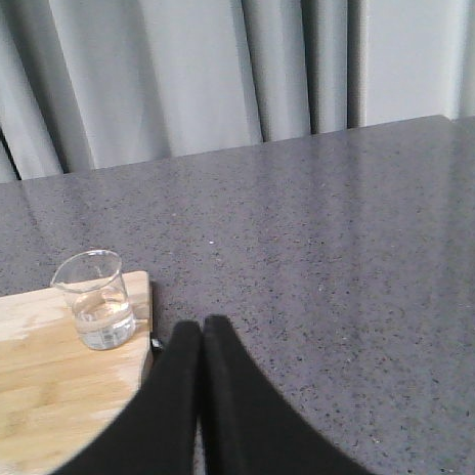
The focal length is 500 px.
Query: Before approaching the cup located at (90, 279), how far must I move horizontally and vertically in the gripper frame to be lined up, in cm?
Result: The in-plane displacement from the gripper axis to the cup located at (90, 279) amounts to 8.4 cm to the left and 10.3 cm down.
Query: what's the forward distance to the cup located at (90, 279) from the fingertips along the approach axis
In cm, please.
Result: About 23.6 cm.
